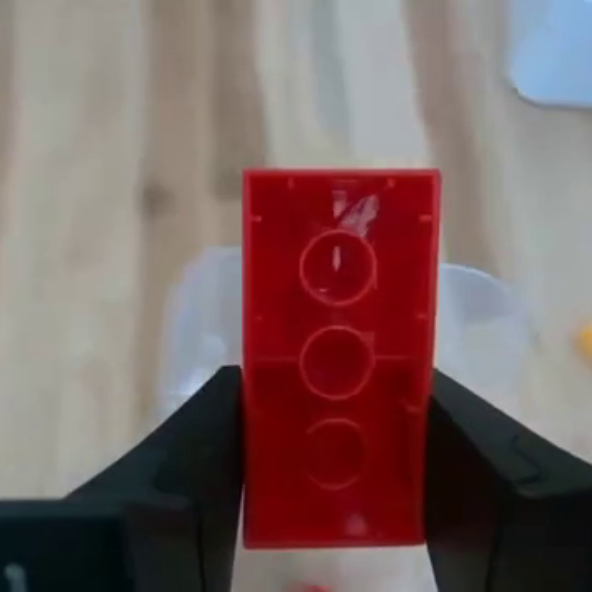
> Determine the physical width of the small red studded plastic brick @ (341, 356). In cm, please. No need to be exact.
3 cm
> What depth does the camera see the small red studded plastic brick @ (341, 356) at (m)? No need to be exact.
0.09 m
